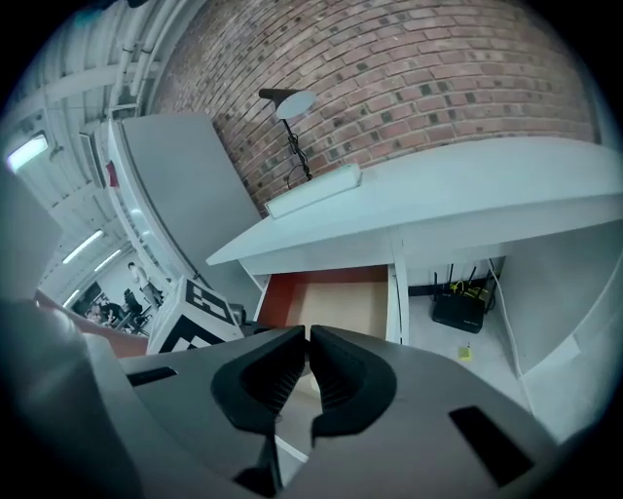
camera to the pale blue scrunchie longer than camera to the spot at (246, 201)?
Pale blue scrunchie not found
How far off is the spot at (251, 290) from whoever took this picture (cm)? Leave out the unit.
72.0
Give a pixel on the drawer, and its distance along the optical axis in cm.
(340, 302), 32.6 cm
